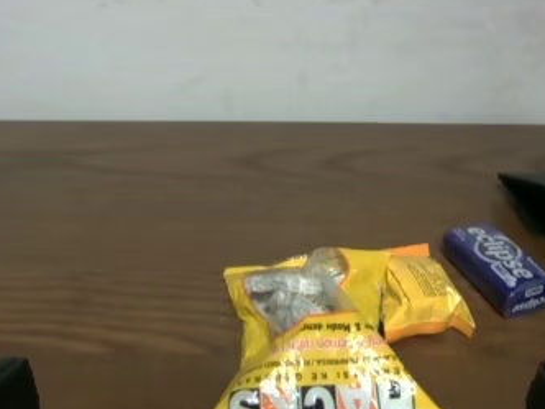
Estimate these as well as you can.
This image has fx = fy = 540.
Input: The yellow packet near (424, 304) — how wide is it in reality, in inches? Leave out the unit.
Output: 1.9
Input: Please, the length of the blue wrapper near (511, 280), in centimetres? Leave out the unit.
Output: 7.6
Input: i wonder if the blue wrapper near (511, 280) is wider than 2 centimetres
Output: Yes.
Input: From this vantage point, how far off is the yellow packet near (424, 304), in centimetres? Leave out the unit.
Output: 31.7
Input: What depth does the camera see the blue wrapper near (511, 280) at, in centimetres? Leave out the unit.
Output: 33.9
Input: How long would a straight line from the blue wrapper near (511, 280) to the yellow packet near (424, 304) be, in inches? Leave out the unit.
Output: 2.6
